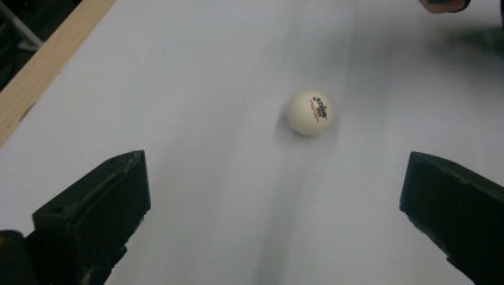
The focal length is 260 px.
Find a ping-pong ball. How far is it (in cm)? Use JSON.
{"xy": [310, 113], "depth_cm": 20.6}
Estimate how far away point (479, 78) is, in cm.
24.9
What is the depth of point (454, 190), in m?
0.07
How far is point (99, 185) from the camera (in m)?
0.06
